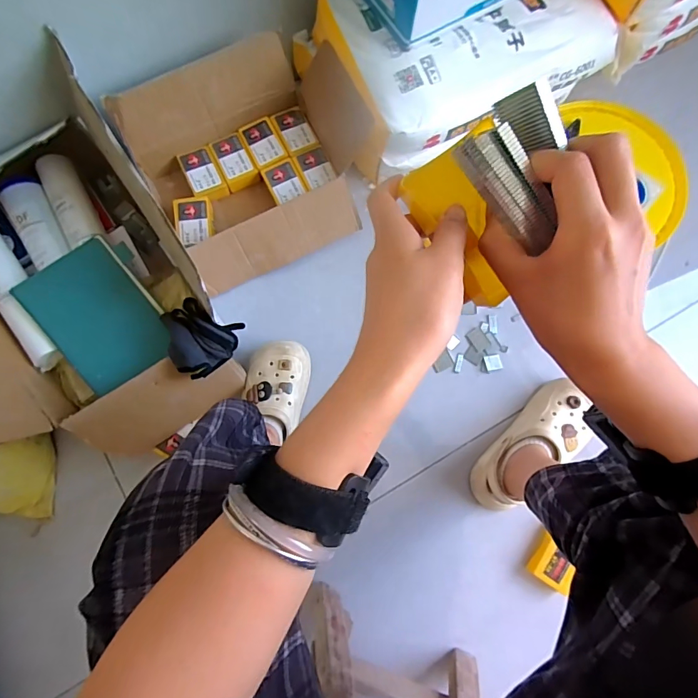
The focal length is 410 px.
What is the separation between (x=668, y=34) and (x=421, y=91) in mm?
524

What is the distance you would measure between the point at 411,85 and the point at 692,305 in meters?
0.632

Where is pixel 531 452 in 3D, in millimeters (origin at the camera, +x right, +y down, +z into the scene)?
(275, 156, 612)

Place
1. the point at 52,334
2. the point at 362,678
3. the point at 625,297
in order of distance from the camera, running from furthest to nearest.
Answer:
the point at 52,334 > the point at 362,678 > the point at 625,297

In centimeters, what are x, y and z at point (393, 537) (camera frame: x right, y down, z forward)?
(7.5, 32.1, 69.0)

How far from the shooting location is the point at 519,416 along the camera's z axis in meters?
0.685

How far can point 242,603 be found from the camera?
0.179 m

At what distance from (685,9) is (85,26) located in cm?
97.7

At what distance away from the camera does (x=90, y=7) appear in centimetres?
57.9

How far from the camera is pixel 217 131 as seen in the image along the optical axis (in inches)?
29.86

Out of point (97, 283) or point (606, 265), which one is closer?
point (606, 265)

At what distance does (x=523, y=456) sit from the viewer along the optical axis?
0.613 metres

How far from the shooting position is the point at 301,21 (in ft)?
2.416

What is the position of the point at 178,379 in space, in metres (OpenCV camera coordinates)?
(-0.255, 0.046, 0.607)

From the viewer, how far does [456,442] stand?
71.2 cm

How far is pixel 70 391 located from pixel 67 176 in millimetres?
357

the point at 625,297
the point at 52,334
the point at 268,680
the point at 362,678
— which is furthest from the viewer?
the point at 52,334

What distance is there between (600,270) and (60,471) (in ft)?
2.771

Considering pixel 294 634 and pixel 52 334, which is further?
pixel 52 334

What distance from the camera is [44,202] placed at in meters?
0.664

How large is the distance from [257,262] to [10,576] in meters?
0.662

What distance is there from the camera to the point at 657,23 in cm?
71.1

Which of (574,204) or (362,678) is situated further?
(362,678)
